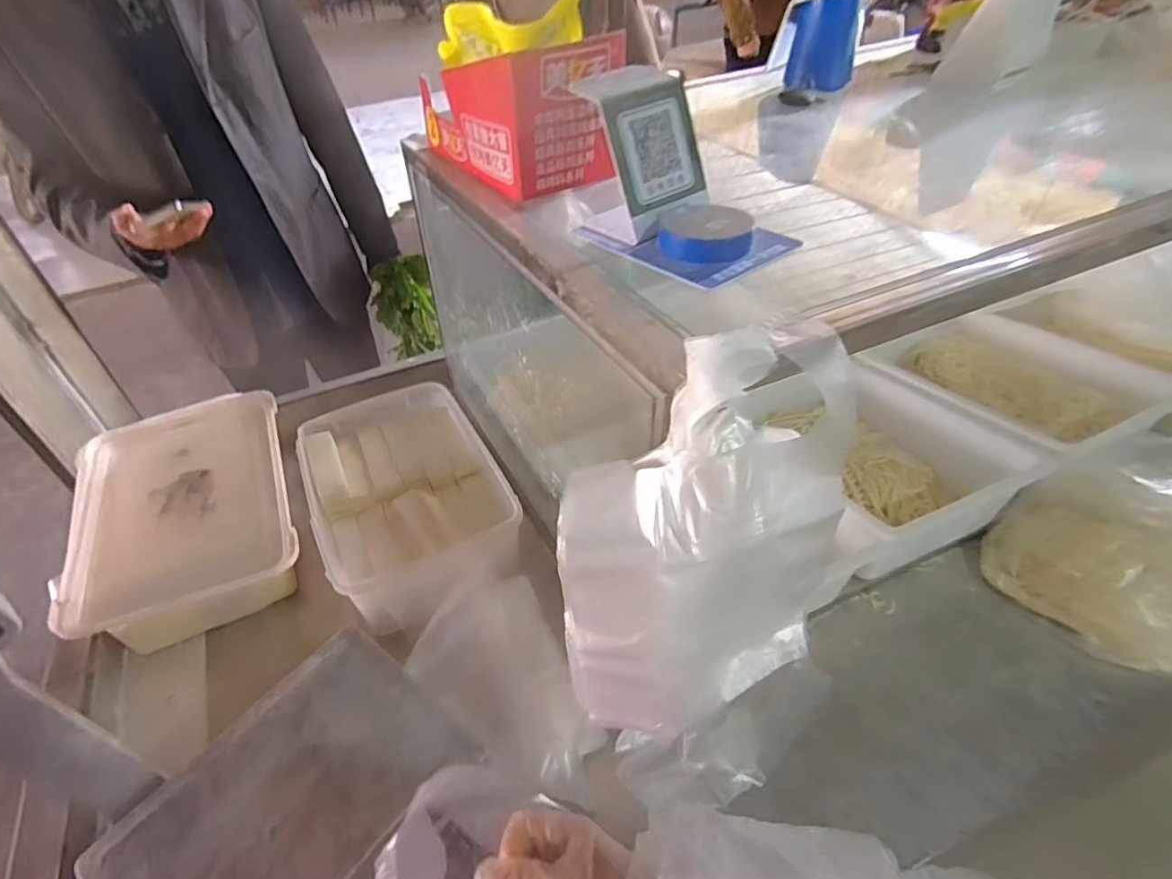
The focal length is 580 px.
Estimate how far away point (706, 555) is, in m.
0.368
